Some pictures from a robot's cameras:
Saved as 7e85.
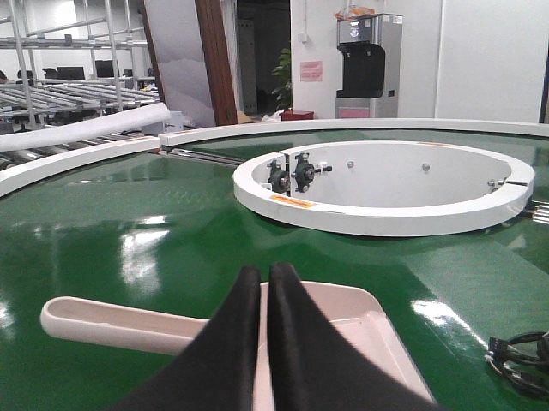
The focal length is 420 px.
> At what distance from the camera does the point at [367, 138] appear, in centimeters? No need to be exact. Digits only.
148
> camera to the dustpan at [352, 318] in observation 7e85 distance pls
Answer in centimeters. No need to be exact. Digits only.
43
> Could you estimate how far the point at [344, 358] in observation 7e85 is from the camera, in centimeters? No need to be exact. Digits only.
7
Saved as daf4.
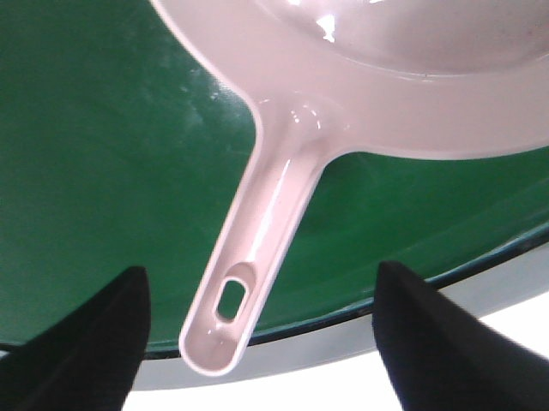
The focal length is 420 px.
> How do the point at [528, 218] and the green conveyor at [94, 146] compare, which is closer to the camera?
point at [528, 218]
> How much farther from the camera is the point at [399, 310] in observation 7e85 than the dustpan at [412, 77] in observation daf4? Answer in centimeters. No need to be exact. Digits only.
25
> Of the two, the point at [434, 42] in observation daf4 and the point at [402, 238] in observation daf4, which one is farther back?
point at [402, 238] in observation daf4
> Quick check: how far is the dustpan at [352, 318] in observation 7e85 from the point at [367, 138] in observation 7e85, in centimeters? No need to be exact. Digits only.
113
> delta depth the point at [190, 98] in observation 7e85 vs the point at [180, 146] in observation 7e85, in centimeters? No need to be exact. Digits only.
71
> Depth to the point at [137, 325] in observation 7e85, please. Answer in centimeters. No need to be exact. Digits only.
31
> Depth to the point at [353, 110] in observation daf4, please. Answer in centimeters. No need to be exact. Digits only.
17
